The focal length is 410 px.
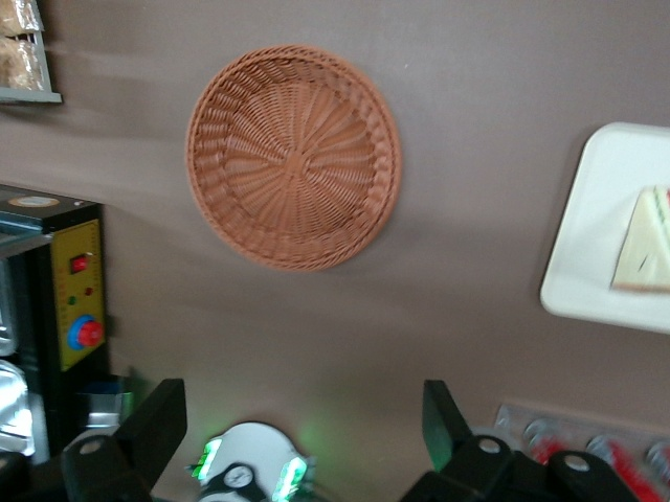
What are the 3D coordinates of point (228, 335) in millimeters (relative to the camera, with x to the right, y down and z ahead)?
(-188, 136, 701)

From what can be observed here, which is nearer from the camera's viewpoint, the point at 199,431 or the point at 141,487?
the point at 141,487

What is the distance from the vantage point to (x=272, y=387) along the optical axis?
720mm

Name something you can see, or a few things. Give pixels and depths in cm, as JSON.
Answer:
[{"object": "reddish-brown wicker basket", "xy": [294, 156], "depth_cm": 57.3}, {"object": "white wedge", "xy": [644, 244], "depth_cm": 54.9}, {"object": "tray", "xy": [597, 225], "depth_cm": 55.2}]

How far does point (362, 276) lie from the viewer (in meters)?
0.629

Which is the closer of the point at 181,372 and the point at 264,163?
the point at 264,163

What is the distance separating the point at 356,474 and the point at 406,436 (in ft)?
0.431

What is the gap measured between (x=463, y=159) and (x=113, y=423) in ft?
2.367

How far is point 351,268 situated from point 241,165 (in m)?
0.223

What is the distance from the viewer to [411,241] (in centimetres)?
60.0

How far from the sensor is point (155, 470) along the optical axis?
0.406ft

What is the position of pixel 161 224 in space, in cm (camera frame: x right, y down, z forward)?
(-28.4, -5.2, 65.3)

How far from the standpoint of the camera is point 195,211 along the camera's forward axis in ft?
2.092

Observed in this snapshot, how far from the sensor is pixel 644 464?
641mm

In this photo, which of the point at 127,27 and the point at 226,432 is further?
the point at 226,432

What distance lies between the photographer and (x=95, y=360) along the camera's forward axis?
28.00 inches

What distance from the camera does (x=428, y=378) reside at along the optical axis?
667 mm

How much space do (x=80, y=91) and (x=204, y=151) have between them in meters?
0.227
